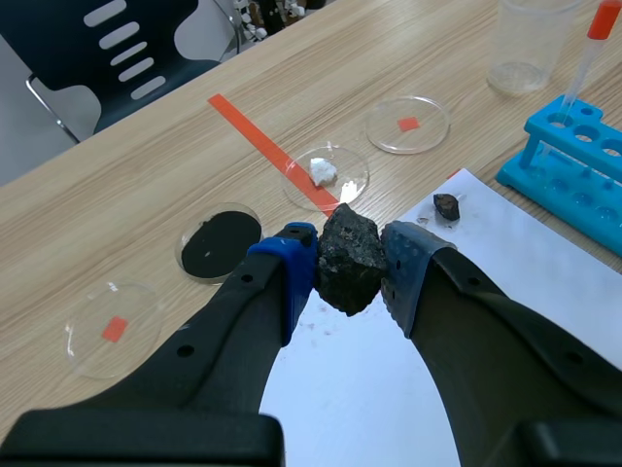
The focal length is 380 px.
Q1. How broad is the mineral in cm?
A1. 2.7

